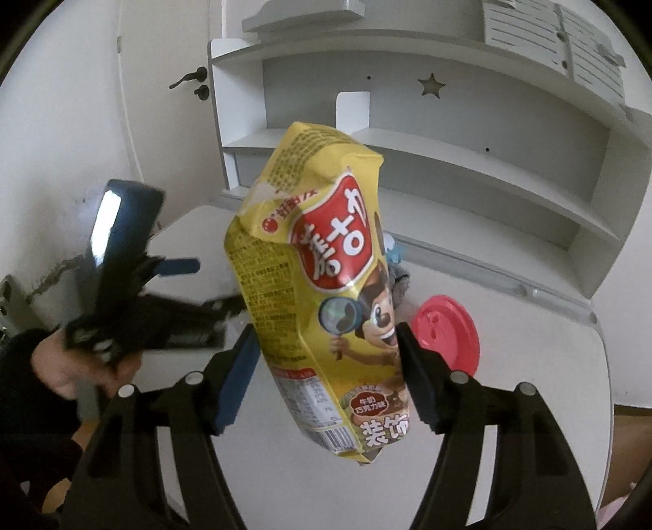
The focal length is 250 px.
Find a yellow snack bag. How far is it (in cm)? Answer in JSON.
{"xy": [322, 285], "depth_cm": 8.2}
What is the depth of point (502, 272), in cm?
29.4
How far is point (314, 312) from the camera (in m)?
0.09
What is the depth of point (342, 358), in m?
0.09
